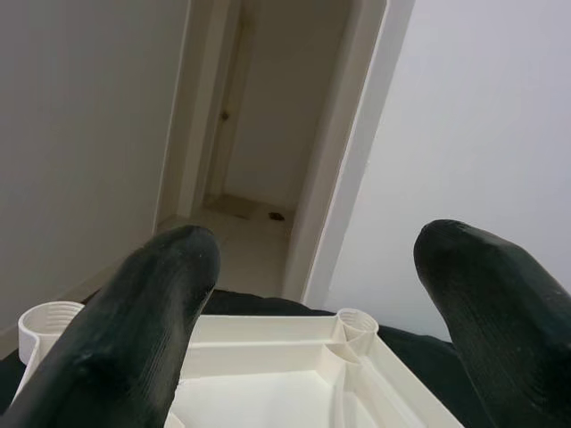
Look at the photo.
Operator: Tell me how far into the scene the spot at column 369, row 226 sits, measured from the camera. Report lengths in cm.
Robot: 48 centimetres
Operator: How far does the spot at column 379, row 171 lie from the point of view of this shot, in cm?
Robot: 48 centimetres
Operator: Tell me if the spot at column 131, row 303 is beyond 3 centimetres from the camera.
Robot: Yep
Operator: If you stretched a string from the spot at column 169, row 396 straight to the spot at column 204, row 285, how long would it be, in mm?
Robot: 25 millimetres
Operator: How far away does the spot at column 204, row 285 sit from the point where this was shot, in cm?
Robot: 9 centimetres
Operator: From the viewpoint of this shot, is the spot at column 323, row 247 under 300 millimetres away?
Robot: Nope
